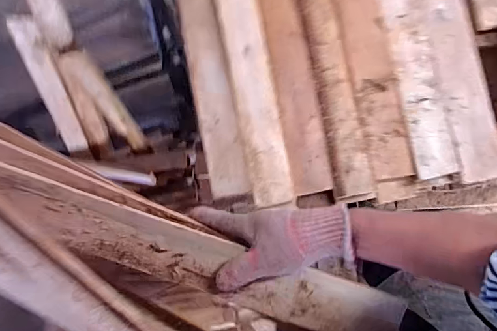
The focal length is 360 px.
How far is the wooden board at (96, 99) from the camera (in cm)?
98.4
